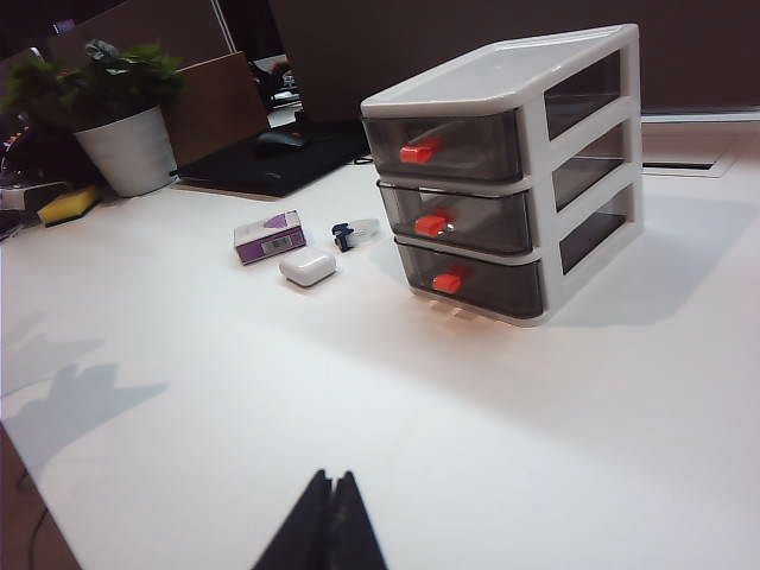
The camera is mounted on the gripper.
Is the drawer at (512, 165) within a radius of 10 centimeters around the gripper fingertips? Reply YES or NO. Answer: NO
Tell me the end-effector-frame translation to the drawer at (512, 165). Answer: 7.7 centimeters right, 2.4 centimeters down and 24.3 centimeters forward
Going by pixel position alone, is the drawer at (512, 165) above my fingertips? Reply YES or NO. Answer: YES
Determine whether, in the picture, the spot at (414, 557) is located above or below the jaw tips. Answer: below
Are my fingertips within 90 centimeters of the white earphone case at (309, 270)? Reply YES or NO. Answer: YES
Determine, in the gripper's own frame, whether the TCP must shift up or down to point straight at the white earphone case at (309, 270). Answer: down
